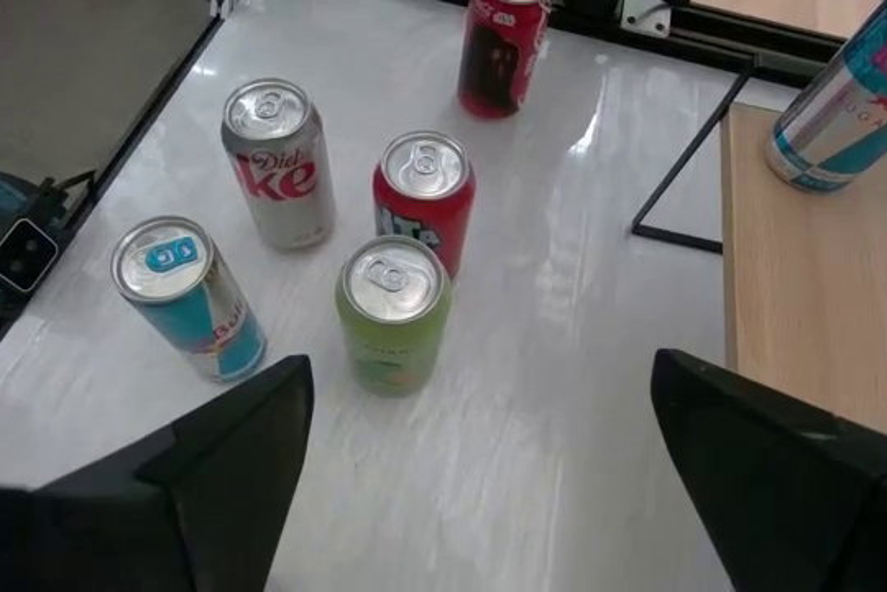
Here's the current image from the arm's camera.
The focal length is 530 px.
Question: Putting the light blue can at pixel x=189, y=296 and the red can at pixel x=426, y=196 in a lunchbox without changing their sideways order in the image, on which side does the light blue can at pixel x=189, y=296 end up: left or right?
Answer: left

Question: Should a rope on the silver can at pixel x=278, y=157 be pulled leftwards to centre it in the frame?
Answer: no

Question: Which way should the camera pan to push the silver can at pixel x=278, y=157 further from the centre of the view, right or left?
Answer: right

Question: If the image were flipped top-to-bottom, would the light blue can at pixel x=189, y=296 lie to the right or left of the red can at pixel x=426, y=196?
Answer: left

